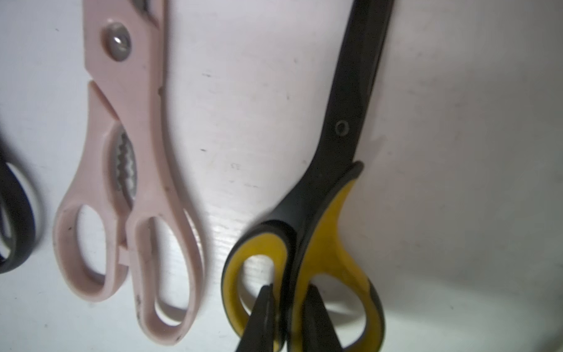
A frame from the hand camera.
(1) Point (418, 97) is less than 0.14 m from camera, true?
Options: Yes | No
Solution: Yes
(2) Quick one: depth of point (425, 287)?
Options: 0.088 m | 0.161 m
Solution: 0.088 m
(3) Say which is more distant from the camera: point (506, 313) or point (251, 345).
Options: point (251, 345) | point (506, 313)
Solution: point (506, 313)
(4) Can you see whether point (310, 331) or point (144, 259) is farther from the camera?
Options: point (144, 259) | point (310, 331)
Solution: point (144, 259)
